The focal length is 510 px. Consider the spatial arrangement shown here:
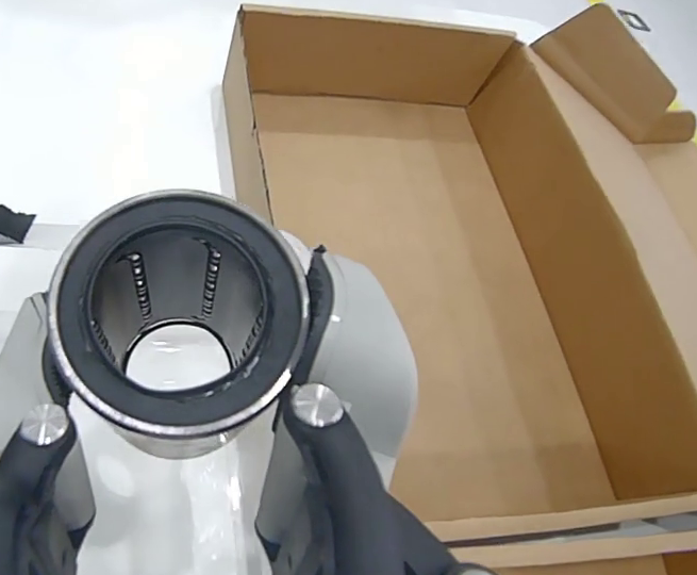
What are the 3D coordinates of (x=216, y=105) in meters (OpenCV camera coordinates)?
(-0.099, -0.137, 0.373)

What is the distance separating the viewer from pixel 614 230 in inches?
13.66

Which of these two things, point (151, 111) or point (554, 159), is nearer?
point (151, 111)

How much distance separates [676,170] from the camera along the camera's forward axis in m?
0.548

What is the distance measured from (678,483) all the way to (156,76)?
412 millimetres

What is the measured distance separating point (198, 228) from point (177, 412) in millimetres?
40

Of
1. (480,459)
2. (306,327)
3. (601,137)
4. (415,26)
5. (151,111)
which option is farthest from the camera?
(601,137)

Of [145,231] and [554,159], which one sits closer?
[145,231]

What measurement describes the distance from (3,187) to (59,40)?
0.485 feet

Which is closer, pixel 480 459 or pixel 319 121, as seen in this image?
pixel 480 459

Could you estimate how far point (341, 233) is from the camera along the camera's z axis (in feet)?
1.155

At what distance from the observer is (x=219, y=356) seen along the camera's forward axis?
0.919 feet

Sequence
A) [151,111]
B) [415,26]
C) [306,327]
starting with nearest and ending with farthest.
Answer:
[306,327], [151,111], [415,26]

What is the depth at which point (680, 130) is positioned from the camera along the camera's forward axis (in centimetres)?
55.8

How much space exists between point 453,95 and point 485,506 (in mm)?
310

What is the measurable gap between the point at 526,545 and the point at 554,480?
0.107 metres

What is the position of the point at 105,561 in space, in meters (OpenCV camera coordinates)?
(-0.110, 0.128, 0.212)

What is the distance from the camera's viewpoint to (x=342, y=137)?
39.5cm

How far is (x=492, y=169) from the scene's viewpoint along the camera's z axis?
432 mm

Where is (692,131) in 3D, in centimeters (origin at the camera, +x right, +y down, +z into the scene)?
(31.9, -14.7, 56.5)

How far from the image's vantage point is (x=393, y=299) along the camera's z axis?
0.341 meters

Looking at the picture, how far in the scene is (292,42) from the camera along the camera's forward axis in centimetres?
36.0

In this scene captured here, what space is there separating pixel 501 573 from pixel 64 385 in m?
0.268
